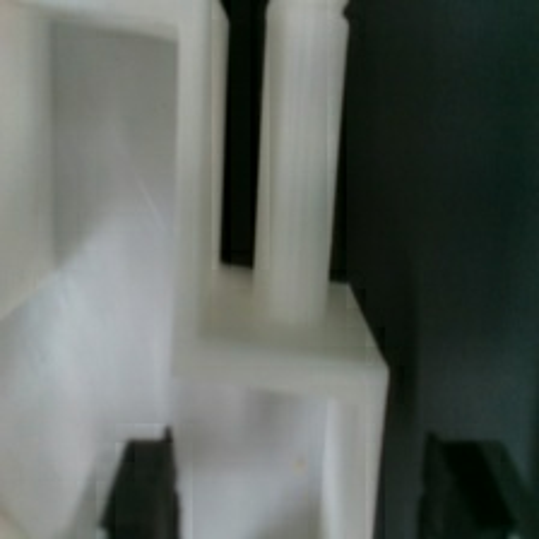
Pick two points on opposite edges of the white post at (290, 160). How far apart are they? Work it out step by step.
True span ≈ 1.4 cm
Edge pixels: (262, 159), (336, 163)
Apparent span = √((336 − 262)² + (163 − 159)²) = 74 px
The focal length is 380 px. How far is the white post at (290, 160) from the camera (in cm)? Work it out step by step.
Depth = focal length × true span / apparent span = 380 × 1.4 / 74 = 7.2 cm
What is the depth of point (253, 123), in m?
0.085
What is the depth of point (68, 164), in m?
0.082
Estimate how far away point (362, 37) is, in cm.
8.2
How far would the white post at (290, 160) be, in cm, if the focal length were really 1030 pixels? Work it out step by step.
Depth = focal length × true span / apparent span = 1030 × 1.4 / 74 = 19.5 cm
